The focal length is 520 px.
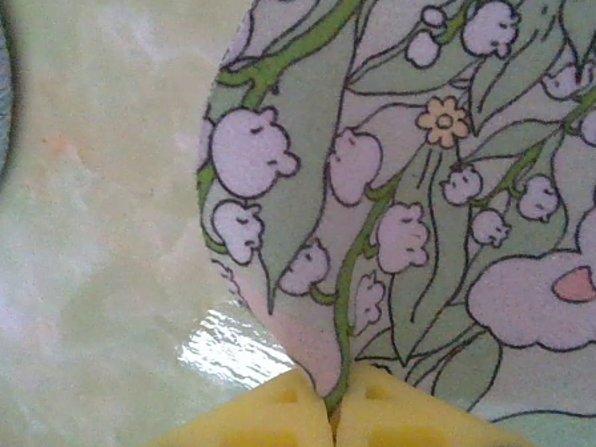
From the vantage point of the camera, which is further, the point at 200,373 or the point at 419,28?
the point at 200,373

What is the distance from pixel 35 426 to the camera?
0.157 meters

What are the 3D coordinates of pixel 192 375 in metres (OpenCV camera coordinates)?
(-0.025, 0.036, 0.127)

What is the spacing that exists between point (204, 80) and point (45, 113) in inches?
1.77

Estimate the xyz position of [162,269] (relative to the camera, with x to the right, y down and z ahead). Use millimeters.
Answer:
(-31, 10, 121)

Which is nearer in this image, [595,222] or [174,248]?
[595,222]

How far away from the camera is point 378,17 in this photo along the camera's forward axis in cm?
7.2

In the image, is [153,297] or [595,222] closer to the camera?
[595,222]

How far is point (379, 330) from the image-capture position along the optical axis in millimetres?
86

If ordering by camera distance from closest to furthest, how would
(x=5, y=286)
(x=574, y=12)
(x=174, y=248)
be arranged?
(x=574, y=12)
(x=174, y=248)
(x=5, y=286)

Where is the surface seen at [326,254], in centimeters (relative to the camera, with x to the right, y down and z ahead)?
(0.4, 0.5, 7.9)

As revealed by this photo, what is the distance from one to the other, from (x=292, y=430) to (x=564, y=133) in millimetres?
57

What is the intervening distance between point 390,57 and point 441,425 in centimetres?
5.2

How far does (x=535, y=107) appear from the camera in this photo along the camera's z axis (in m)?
0.073

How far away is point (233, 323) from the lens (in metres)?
0.118

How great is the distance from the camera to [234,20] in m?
0.097

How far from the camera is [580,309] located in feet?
0.261

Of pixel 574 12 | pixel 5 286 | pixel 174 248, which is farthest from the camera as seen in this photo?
pixel 5 286

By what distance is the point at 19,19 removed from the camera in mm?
117

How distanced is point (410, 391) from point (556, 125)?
0.046m

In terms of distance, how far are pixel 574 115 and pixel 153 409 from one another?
0.387 feet

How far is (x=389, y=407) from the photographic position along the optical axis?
0.248 ft
